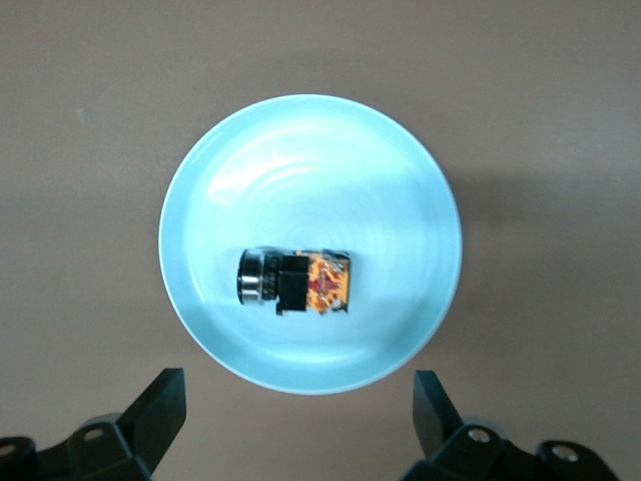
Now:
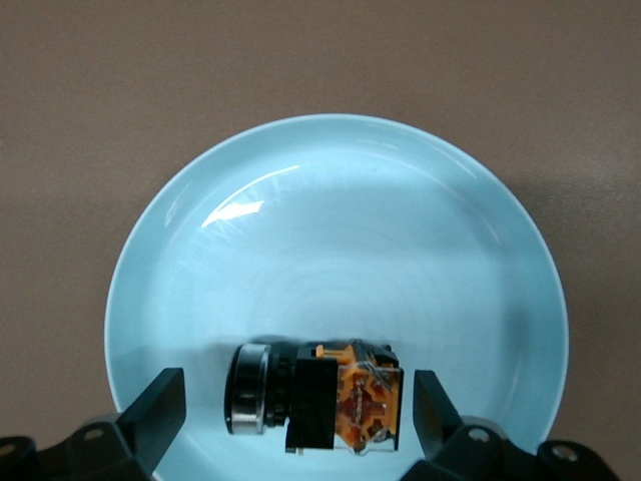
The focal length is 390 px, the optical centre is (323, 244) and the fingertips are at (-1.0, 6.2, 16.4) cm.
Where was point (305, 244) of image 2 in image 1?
[293, 185]
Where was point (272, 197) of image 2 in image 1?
[270, 153]
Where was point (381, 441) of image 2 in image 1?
[336, 307]
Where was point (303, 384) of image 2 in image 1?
[287, 270]
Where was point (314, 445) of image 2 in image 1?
[294, 308]
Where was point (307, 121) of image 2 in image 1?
[295, 100]
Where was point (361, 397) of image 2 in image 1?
[324, 279]
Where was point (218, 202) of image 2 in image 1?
[232, 155]
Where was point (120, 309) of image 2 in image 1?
[169, 227]
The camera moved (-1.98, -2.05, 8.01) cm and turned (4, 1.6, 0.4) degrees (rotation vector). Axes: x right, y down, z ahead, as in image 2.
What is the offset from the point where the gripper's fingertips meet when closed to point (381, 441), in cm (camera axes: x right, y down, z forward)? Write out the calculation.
Same point in image 1: (336, 307)
Lens distortion: small
Without the rotation = (336, 307) rotated by (-4, -1.6, -0.4) degrees = (326, 335)
Shift in y = 335 - 441 = -106 px
Pixels from centre = 335 - 244 = 91 px
Depth = (focal length * move down - pixels from centre * move ahead) / shift = (390 * (-2.05) - 91 * 8.01) / (-106) = (-799.5 - 728.91) / (-106) = -1528.41 / (-106) = 14.4 cm
Right of the camera = (x - centre x) * depth / focal length = (381 - 323) * 14.4 / 390 = 2.1 cm
Down from the camera = (y - centre y) * depth / focal length = (441 - 244) * 14.4 / 390 = 7.3 cm
Offset = (right, down, depth) - fingertips = (2.1, 7.3, 14.4) - (-1.0, 6.2, 16.4) = (3.1, 1.1, -2.0) cm
Between the fingers? maybe
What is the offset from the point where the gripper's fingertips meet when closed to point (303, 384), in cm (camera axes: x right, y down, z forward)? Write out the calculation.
Same point in image 1: (287, 270)
Lens distortion: small
Without the rotation = (287, 270) rotated by (-4, -1.6, -0.4) degrees = (276, 298)
Shift in y = 298 - 384 = -86 px
Pixels from centre = 298 - 244 = 54 px
Depth = (focal length * move down - pixels from centre * move ahead) / shift = (390 * (-2.05) - 54 * 8.01) / (-86) = (-799.5 - 432.54) / (-86) = -1232.04 / (-86) = 14.3 cm
Right of the camera = (x - centre x) * depth / focal length = (303 - 323) * 14.3 / 390 = -0.7 cm
Down from the camera = (y - centre y) * depth / focal length = (384 - 244) * 14.3 / 390 = 5.1 cm
Offset = (right, down, depth) - fingertips = (-0.7, 5.1, 14.3) - (-1.0, 6.2, 16.4) = (0.3, -1.1, -2.1) cm
Between the fingers? maybe
